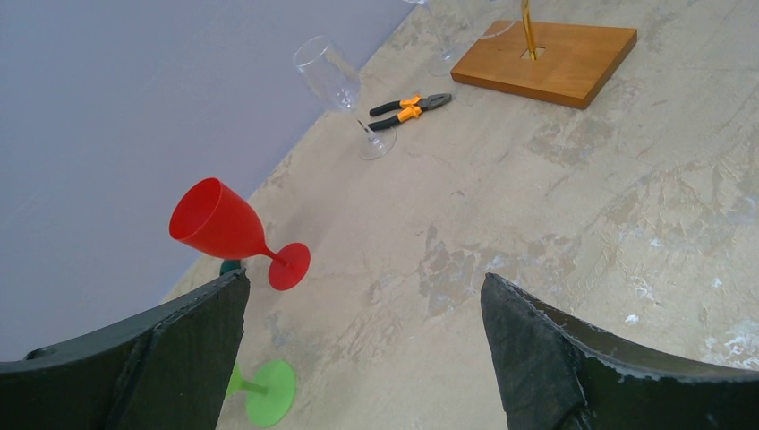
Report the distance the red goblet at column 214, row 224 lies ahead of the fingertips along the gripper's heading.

192 mm.

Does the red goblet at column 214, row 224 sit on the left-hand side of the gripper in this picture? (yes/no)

Yes.

